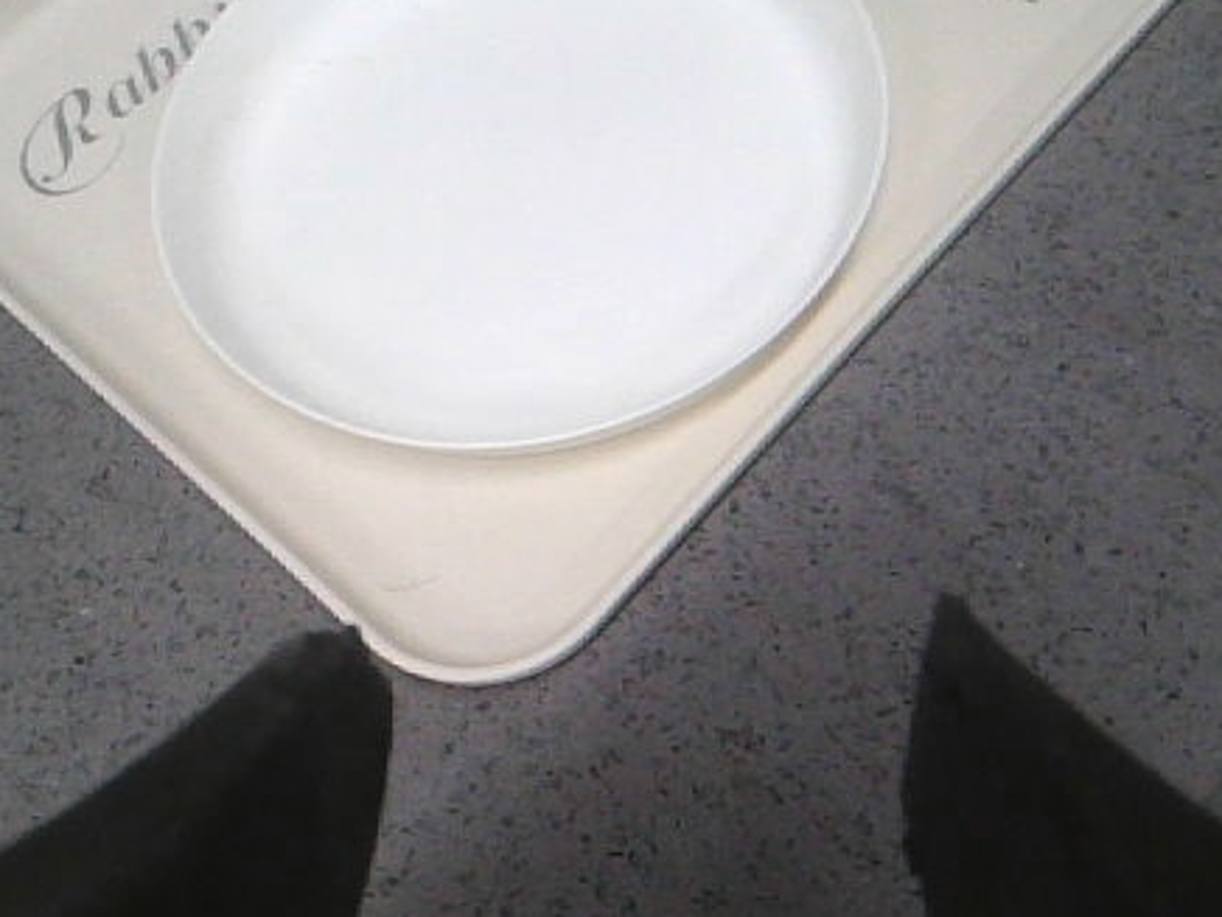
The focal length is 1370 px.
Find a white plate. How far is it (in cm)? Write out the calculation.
Location: (511, 164)
Opposite edges: (169, 273), (874, 38)
Apparent size = sqrt((874 - 169)^2 + (273 - 38)^2) = 743 px
Real size: about 18.4 cm
Depth = focal length * real size / apparent size = 1370 * 18.4 / 743 = 33.9 cm
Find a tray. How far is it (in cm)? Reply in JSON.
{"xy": [472, 565], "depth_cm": 30.9}
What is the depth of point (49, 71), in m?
0.398
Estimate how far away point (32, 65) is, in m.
0.400
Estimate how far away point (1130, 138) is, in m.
0.344
